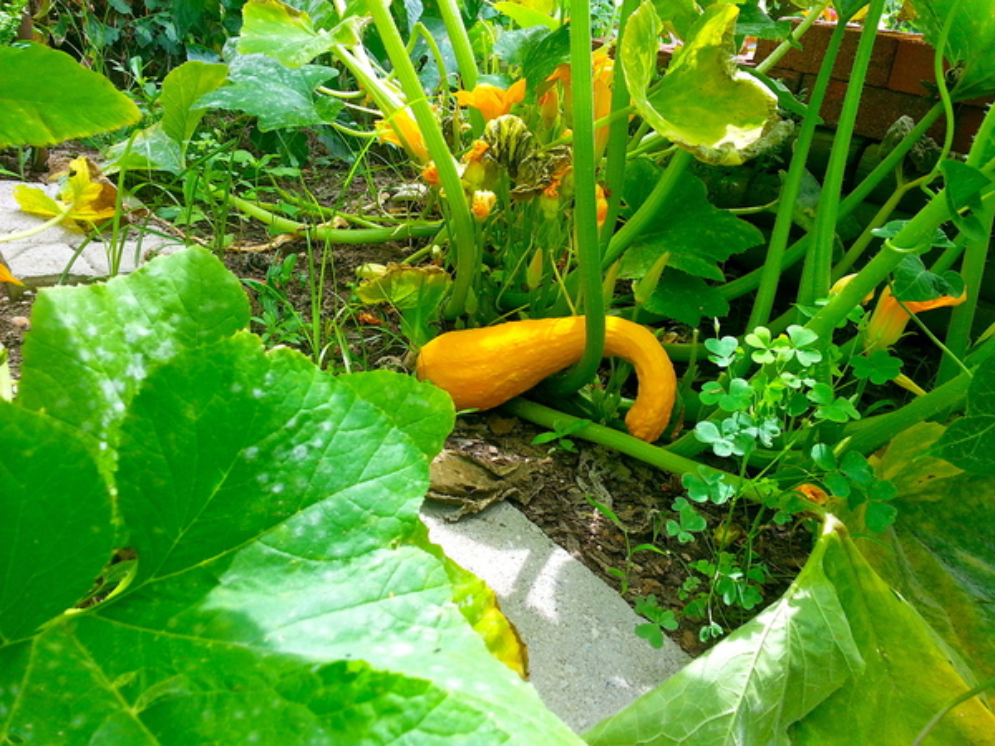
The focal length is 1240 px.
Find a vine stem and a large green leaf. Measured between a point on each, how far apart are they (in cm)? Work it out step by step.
Vine stem: pixel (793, 189), depth ≈ 123.7 cm
Large green leaf: pixel (123, 335), depth ≈ 72.4 cm
Gap in the image plane ≈ 53.9 cm
Depth gap = 123.7 - 72.4 = 51.3 cm
Distance = sqrt(gap in the image plane^2 + depth gap^2) = sqrt(53.9^2 + 51.3^2) = 74.4 cm
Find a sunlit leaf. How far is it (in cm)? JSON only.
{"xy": [684, 227], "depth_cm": 127.5}
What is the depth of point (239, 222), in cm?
154.8
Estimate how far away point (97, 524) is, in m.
0.64
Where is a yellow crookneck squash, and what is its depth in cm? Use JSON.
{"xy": [543, 357], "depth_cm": 122.1}
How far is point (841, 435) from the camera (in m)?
1.15
